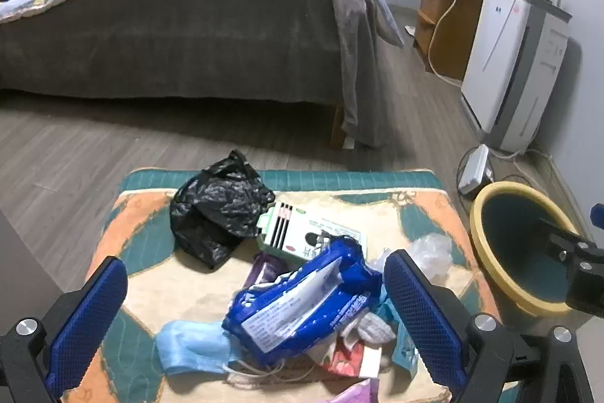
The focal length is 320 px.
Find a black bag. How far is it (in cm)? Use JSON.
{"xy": [217, 211], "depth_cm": 39.2}
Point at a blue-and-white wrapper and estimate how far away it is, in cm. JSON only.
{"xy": [297, 301], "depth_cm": 26.5}
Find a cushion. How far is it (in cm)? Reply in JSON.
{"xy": [142, 235], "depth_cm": 40.2}
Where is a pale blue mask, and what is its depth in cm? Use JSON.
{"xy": [191, 346], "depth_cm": 26.8}
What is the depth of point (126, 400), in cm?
23.6
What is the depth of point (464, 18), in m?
1.236
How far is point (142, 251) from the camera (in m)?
0.384
